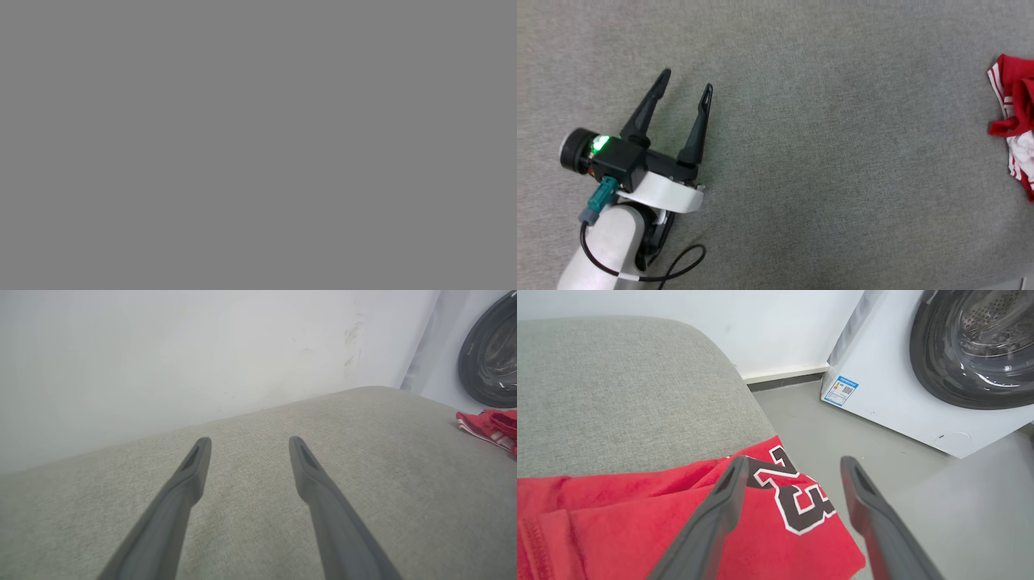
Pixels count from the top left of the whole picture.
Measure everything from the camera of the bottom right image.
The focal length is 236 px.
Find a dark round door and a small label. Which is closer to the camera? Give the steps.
Dark round door: pixel (1002, 337), depth: about 53.8 cm
Small label: pixel (840, 389), depth: about 76.2 cm
Comparison: 53.8 < 76.2
Answer: dark round door
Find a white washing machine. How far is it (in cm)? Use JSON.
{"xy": [893, 403], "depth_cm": 75.2}
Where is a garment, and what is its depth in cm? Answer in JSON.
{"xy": [644, 537], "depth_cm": 12.5}
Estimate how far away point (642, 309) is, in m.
0.404
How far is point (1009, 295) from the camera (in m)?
0.477
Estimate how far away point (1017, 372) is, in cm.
56.8
